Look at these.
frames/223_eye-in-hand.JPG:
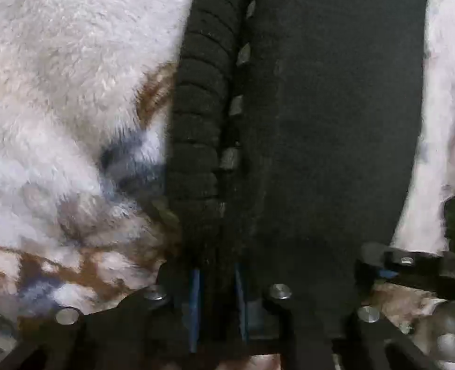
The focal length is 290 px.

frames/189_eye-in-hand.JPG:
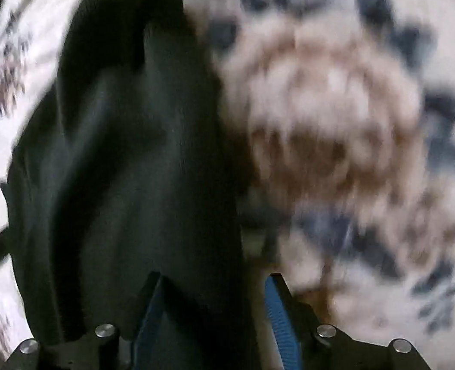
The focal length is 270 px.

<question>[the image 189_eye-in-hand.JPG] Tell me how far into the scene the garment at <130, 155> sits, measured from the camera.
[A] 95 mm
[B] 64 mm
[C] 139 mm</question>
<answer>C</answer>
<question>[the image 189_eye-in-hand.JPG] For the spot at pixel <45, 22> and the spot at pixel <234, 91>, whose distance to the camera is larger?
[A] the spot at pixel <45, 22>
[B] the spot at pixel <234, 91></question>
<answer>A</answer>
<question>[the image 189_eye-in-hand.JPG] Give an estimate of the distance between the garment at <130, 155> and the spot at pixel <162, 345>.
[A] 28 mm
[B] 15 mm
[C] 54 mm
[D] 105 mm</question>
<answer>D</answer>
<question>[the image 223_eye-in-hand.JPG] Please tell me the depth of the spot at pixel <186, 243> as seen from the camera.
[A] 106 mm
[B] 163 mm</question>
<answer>A</answer>
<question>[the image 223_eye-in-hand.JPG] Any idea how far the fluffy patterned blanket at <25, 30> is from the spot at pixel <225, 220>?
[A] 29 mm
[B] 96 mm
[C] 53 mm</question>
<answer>B</answer>
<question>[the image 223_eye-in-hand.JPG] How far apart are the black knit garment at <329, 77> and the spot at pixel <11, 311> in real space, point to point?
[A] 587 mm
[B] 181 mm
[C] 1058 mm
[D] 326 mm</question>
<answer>B</answer>
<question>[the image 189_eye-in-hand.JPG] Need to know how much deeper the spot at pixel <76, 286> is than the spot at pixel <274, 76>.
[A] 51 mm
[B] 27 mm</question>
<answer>A</answer>
